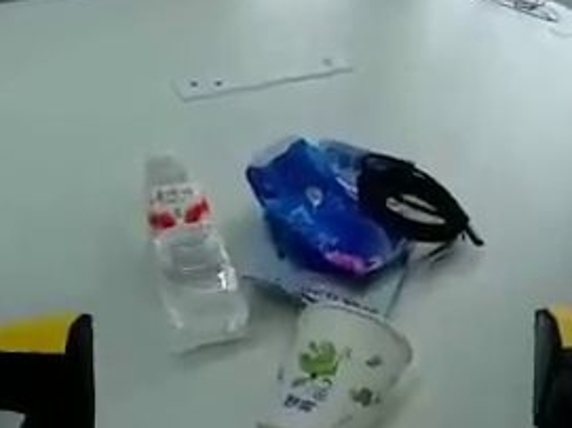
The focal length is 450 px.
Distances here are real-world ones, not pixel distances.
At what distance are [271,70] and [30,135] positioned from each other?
14.06 inches

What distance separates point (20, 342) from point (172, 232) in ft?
0.690

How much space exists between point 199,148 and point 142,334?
231mm

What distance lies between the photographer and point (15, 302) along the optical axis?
0.289 m

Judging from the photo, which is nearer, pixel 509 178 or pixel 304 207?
pixel 304 207

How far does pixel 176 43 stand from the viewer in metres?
0.679

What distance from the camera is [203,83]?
0.576 meters

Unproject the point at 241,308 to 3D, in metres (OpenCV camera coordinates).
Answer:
(-0.029, 0.063, 0.289)

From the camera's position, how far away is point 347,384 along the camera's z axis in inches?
8.80

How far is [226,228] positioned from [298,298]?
4.13 inches

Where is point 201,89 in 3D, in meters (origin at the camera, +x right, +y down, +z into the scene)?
(-0.113, -0.161, 0.563)

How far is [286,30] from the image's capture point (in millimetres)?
775

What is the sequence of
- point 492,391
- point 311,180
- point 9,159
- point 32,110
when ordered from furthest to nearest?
point 32,110 > point 9,159 > point 311,180 > point 492,391

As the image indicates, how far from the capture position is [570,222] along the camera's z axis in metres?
0.428

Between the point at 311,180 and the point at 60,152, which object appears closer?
the point at 311,180

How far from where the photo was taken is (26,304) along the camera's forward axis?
291 mm

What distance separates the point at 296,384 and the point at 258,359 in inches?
2.75

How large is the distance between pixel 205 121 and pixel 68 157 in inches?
6.58

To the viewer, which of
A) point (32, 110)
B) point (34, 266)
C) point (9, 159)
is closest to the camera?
point (34, 266)

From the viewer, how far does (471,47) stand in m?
0.853

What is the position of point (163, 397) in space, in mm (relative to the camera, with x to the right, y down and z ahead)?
(-78, 120, 261)

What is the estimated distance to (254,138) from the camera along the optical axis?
493 mm
